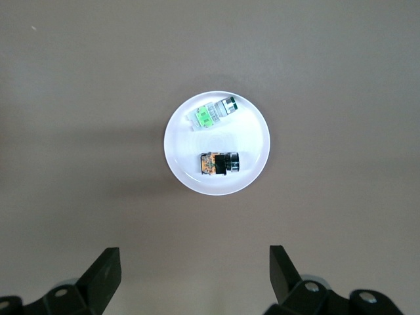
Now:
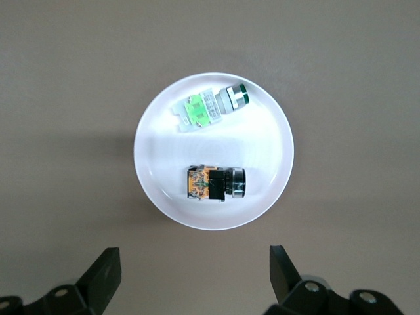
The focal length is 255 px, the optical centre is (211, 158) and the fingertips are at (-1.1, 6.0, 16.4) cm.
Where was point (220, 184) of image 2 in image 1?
[222, 164]
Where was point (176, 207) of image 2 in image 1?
[194, 181]
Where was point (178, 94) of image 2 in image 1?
[190, 106]
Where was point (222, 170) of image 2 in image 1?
[223, 155]
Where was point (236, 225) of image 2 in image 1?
[235, 190]
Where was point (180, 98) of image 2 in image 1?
[192, 108]
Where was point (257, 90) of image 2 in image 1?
[242, 100]
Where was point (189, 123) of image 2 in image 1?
[199, 125]
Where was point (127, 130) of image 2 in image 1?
[157, 132]
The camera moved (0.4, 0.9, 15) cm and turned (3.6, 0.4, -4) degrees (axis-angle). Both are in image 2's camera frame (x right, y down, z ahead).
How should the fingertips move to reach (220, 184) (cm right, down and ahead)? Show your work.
Same point in image 1: (222, 164)
Lens distortion: small
With the camera's turn undone = (222, 164) rotated by (-3.6, -0.4, 4) degrees = (219, 181)
Parallax in y = 181 − 184 = -3 px, too small to triangulate
Estimated depth ≈ 28.8 cm
Right of the camera = (x − centre x) × depth ÷ focal length = (220 − 211) × 28.8 ÷ 255 = 1.0 cm
Down from the camera = (y − centre y) × depth ÷ focal length = (184 − 158) × 28.8 ÷ 255 = 2.9 cm
From the fingertips = (right, down, depth) − fingertips = (1.0, 2.9, 28.8) − (-1.1, 6.0, 16.4) = (2.1, -3.1, 12.4) cm
Between the fingers? no
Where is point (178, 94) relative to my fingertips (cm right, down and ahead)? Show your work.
Same point in image 1: (190, 106)
Lens distortion: small
With the camera's turn undone = (190, 106) rotated by (-3.6, -0.4, 4) degrees = (192, 121)
Parallax in y = 121 − 94 = 27 px
Pixels from centre = 121 − 158 = -37 px
Depth = (focal length × move down − pixels from centre × move ahead) ÷ parallax = (255 × 0.9 − (-37) × 15) ÷ 27 = (229.5 − (-555)) ÷ 27 = 784.5 ÷ 27 = 29.1 cm
Right of the camera = (x − centre x) × depth ÷ focal length = (178 − 211) × 29.1 ÷ 255 = -3.8 cm
Down from the camera = (y − centre y) × depth ÷ focal length = (94 − 158) × 29.1 ÷ 255 = -7.3 cm
From the fingertips = (right, down, depth) − fingertips = (-3.8, -7.3, 29.1) − (-1.1, 6.0, 16.4) = (-2.7, -13.3, 12.7) cm
Between the fingers? no
